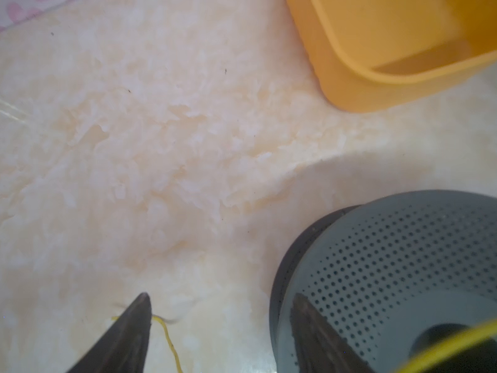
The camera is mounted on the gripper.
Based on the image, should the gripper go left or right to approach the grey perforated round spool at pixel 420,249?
Right

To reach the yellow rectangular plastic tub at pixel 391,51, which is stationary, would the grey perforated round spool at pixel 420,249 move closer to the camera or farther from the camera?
Farther

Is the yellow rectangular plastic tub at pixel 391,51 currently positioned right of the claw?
Yes

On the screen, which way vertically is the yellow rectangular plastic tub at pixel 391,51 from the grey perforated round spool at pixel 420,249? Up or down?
Up

